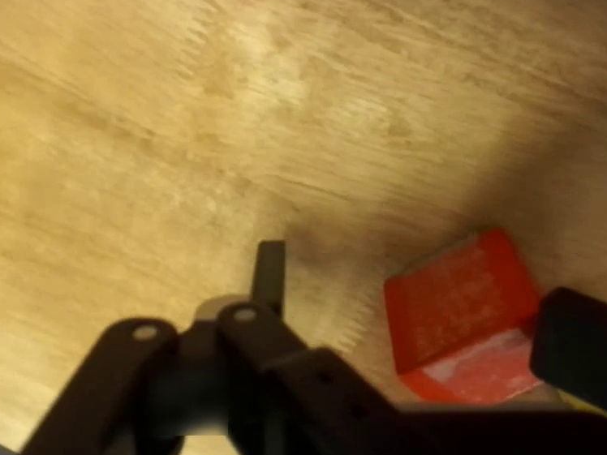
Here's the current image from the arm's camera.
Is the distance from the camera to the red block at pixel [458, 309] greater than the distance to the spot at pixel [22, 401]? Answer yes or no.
no
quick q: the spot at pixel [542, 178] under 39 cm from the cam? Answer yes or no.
yes
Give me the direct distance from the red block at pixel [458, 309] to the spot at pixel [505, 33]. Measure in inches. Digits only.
2.9
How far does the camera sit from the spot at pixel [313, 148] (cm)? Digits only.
17.7
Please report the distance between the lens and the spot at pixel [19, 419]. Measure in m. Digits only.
0.236
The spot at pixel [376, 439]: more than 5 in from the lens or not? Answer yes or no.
no
